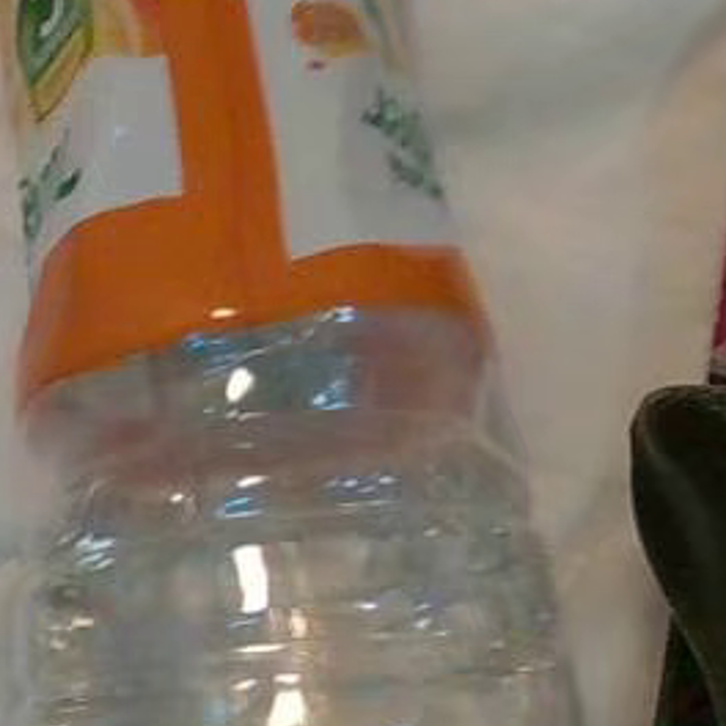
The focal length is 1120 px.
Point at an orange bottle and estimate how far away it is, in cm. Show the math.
Pixel: (232, 353)
Endpoints: (26, 334), (484, 312)
Size in the image = √((484 - 26)² + (334 - 312)²) = 459 px
Physical size ≈ 5.0 cm
Distance from the camera = focal length × physical size / size in the image = 1120 × 5.0 / 459 = 12.2 cm
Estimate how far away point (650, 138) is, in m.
0.154
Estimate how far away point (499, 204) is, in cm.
15.4
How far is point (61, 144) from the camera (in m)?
0.127
